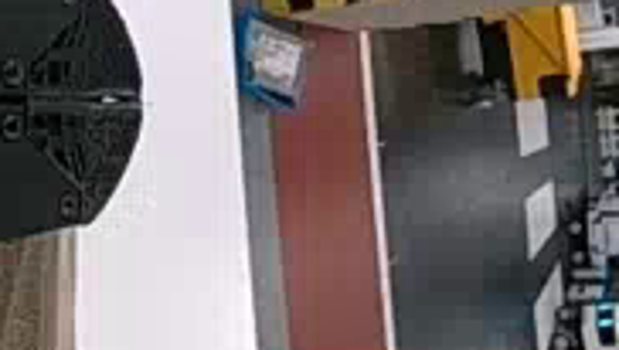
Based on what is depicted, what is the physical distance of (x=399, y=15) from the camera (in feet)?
8.376

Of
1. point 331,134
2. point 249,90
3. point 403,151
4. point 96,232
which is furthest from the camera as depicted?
point 403,151

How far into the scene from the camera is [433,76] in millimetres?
4199

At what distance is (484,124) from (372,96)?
7.724 feet

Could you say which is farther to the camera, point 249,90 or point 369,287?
point 369,287

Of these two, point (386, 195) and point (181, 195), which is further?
point (386, 195)

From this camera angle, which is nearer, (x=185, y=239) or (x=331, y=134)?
(x=185, y=239)

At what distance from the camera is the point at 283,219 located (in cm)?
242.5

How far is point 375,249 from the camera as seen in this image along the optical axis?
125.19 inches

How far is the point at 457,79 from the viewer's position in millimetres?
4697

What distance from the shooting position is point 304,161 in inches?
101.84

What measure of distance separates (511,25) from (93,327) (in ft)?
14.193

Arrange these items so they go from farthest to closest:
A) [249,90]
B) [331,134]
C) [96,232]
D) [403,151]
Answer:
[403,151] → [331,134] → [249,90] → [96,232]

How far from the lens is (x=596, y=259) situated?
9.110m

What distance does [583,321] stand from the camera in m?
7.217

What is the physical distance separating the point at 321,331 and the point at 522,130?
461.0 cm

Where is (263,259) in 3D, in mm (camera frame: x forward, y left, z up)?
(2285, 130, -251)

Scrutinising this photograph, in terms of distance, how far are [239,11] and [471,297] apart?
9.729ft

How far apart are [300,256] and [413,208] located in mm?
1285

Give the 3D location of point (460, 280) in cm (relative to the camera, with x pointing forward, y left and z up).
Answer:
(444.6, -91.9, -62.9)

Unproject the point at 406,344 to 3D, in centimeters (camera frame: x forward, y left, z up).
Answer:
(349.6, -46.1, -78.6)

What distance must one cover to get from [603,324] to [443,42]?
4.018 m

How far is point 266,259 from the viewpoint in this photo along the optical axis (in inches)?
90.54
